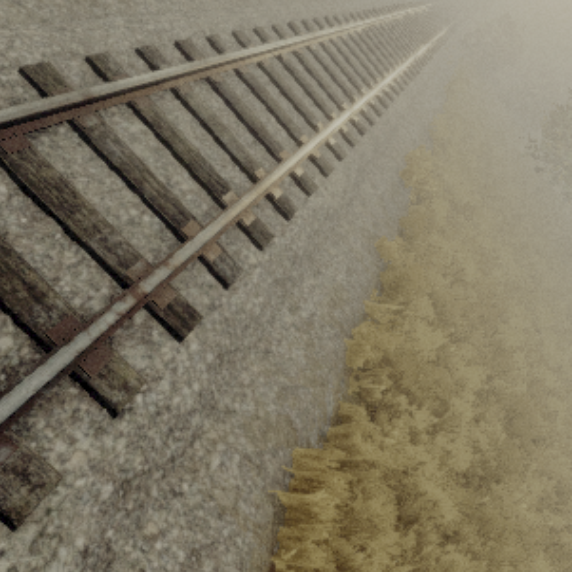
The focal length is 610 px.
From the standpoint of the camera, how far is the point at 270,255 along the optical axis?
653 cm

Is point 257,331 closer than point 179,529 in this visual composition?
No

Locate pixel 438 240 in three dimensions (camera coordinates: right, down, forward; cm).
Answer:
(299, -84, 1210)

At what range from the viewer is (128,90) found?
6009 mm

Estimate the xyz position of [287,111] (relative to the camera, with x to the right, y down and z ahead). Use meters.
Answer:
(0.03, -2.58, 9.48)

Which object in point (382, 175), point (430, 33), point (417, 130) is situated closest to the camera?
point (382, 175)

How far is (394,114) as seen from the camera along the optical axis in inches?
577

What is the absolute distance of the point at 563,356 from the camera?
47.5 feet

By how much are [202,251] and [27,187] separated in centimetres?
158

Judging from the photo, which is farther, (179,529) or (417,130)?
(417,130)

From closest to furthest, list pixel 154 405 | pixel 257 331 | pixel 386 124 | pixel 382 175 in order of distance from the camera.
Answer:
pixel 154 405, pixel 257 331, pixel 382 175, pixel 386 124

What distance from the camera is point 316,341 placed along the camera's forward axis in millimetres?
6494

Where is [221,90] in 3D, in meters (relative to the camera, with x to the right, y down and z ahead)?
(-0.81, -2.42, 7.98)

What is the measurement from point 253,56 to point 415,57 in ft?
40.2

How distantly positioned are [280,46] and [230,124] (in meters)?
3.18

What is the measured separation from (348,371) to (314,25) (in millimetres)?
9372

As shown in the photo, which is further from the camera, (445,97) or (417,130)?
(445,97)

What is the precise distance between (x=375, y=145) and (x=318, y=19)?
3.84 meters

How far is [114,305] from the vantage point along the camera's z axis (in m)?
4.12

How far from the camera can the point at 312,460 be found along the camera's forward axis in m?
5.08

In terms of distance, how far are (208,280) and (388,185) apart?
22.8 ft
